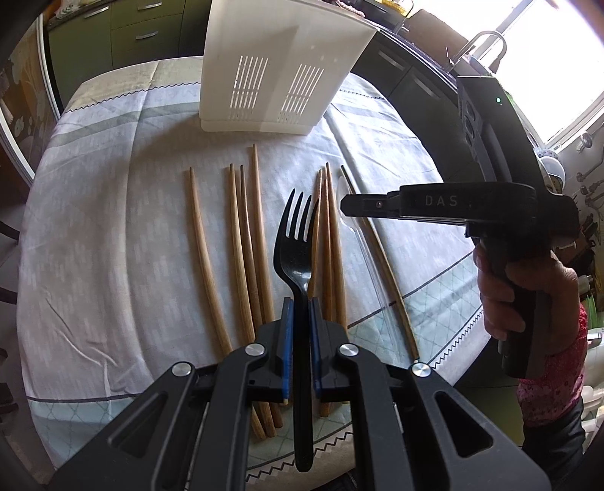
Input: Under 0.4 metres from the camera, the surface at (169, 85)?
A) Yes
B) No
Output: A
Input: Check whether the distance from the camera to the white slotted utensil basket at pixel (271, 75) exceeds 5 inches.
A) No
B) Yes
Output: B
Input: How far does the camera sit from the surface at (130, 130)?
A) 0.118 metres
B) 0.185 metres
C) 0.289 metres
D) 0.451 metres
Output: B
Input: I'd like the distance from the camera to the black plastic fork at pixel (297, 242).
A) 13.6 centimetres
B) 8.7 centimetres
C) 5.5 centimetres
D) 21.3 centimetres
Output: A
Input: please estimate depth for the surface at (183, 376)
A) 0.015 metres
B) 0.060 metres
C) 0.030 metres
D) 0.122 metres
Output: B
